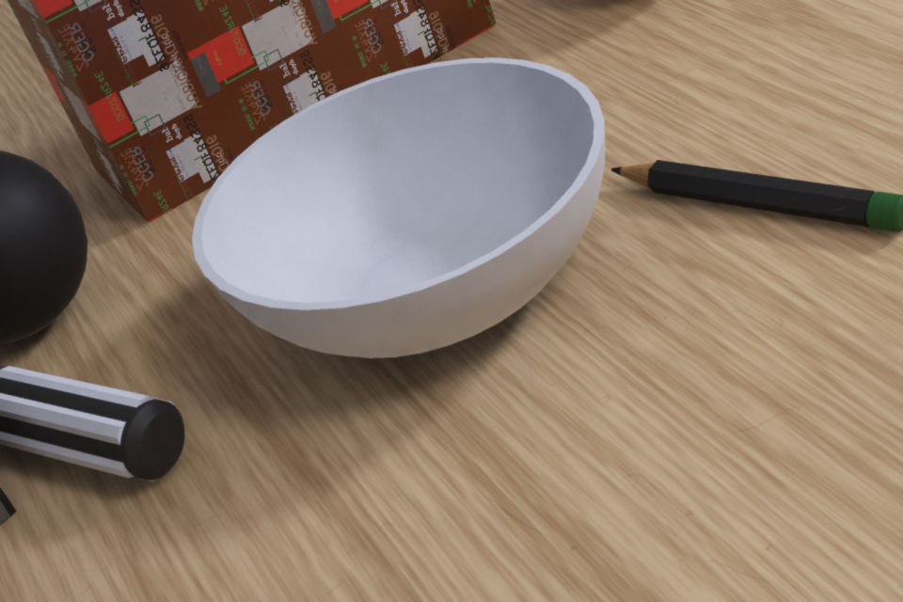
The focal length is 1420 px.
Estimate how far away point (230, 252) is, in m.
0.44
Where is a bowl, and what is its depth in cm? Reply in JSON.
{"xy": [406, 207], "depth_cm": 47.7}
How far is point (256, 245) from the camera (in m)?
0.45
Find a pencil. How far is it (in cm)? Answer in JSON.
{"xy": [770, 194], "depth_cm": 42.3}
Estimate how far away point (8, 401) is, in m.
0.43
